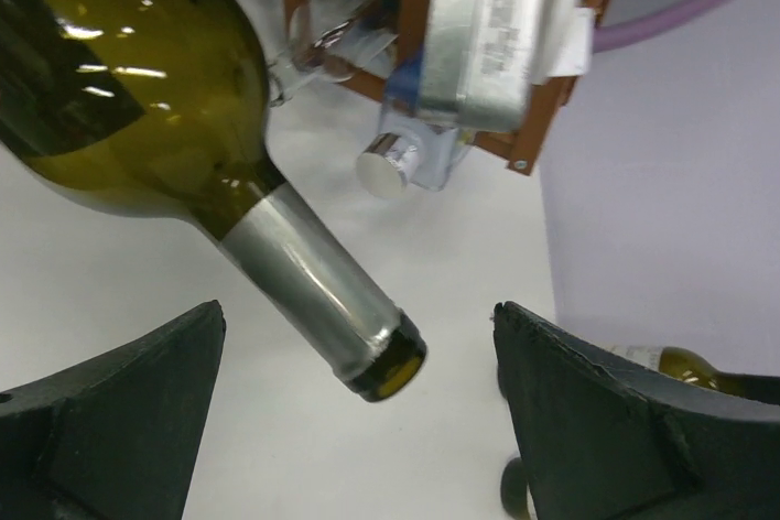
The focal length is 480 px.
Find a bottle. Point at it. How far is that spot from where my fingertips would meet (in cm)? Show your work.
Where the fingertips would meet: pixel (357, 311), depth ≈ 15.0 cm
Bottle: pixel (109, 79), depth ≈ 10.6 cm
Ahead = object depth − fingertip depth = 10.6 − 15.0 = -4.4 cm
Right of the fingertips ≈ -5.5 cm
Down from the fingertips ≈ -5.6 cm
Straight-line distance = √(ahead² + right² + down²) = √((-4.4)² + (-5.5)² + (-5.6)²) = 9.0 cm
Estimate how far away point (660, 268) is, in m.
0.611
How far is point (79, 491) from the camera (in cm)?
7.4
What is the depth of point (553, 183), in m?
0.713
